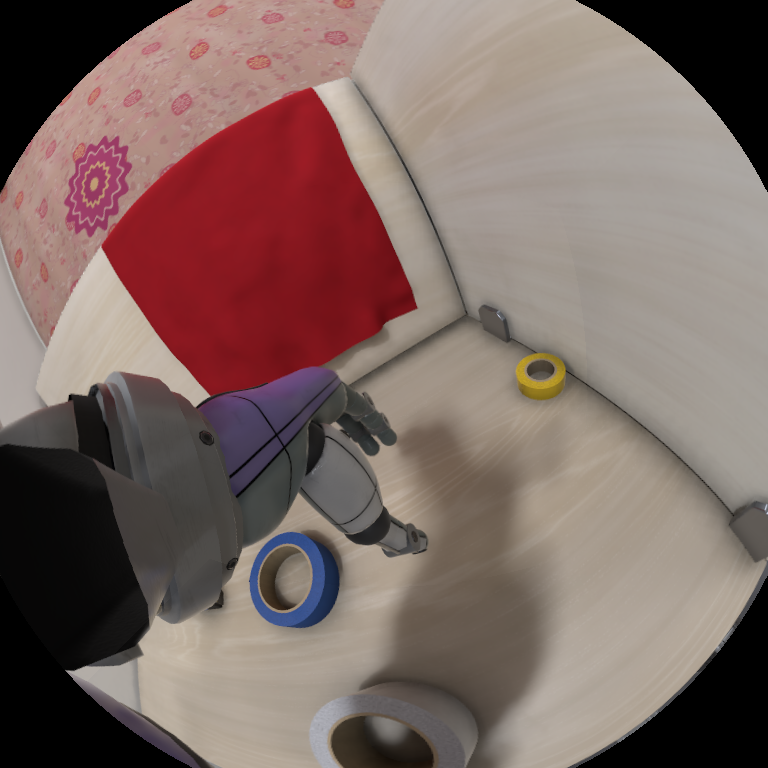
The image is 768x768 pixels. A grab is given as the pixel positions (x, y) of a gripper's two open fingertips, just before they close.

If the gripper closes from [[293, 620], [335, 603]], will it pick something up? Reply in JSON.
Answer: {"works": false, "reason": "too_narrow"}

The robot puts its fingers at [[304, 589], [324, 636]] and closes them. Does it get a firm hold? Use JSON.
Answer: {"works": true}

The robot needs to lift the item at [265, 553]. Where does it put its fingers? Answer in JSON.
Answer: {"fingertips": [[282, 633], [290, 601]]}

